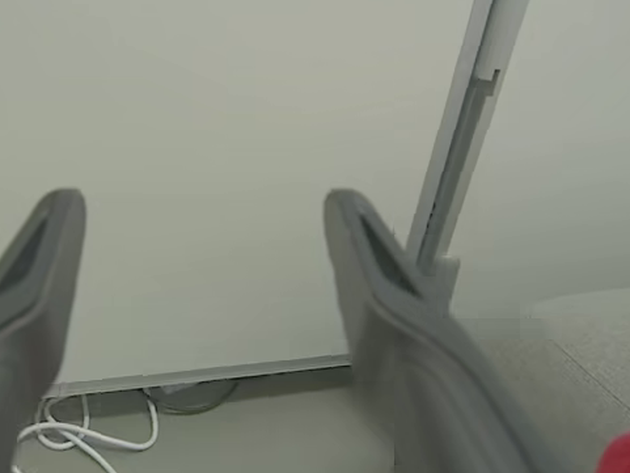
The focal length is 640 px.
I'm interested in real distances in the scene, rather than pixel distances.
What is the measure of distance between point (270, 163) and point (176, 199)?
0.12 metres

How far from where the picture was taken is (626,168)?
98.7cm

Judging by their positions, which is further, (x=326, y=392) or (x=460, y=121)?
(x=326, y=392)

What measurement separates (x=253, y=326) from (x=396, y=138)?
30.3 cm

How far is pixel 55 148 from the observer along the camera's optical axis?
62.5cm

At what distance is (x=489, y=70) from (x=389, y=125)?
145 mm

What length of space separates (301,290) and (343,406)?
8.49 inches

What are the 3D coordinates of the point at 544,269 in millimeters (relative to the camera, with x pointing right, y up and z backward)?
(339, -45, -1028)

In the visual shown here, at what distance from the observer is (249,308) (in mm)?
833

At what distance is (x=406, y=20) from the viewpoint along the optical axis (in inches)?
28.67

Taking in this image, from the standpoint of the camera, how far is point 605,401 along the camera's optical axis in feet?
1.77

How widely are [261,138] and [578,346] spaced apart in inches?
14.58

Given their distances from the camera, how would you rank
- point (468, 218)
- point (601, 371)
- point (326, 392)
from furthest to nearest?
point (326, 392), point (468, 218), point (601, 371)

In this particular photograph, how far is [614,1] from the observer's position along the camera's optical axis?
83.0 cm

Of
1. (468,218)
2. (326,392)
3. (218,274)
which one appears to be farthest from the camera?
(326,392)

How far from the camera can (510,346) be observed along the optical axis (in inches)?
24.87

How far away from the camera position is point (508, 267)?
1.00 metres

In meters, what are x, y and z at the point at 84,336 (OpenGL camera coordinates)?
(-0.272, -0.118, -0.746)

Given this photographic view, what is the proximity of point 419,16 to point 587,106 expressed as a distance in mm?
304

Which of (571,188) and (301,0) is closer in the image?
(301,0)

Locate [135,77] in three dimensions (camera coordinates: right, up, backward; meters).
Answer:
(-0.182, 0.162, -0.625)

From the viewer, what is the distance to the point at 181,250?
748mm

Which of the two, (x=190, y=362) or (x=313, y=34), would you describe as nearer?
(x=313, y=34)
